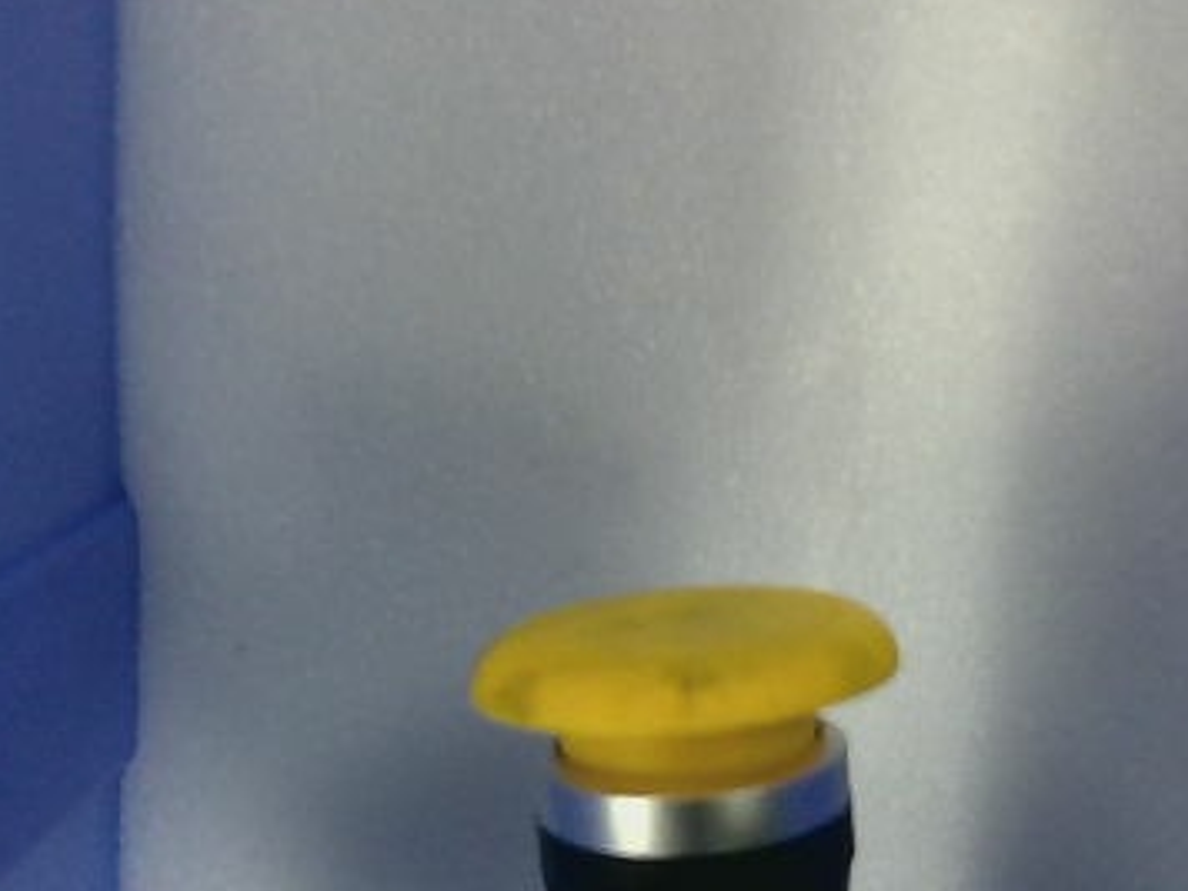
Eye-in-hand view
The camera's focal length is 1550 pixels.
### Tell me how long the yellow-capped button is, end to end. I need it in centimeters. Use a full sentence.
The span of the yellow-capped button along its longest direction is 3.6 centimeters.

